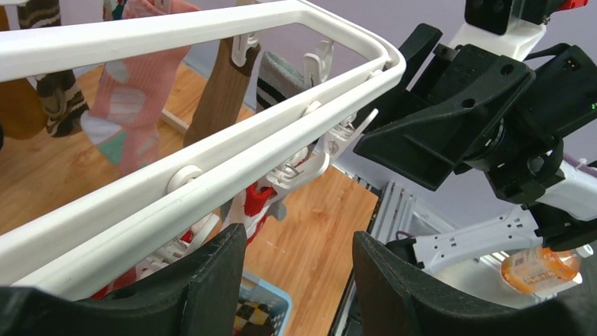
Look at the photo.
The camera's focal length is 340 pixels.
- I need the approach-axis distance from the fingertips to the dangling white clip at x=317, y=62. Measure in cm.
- Still 13.7 centimetres.
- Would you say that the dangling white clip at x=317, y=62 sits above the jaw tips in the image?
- Yes.
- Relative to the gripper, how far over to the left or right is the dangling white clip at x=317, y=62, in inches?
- From here, 0.4 inches right.
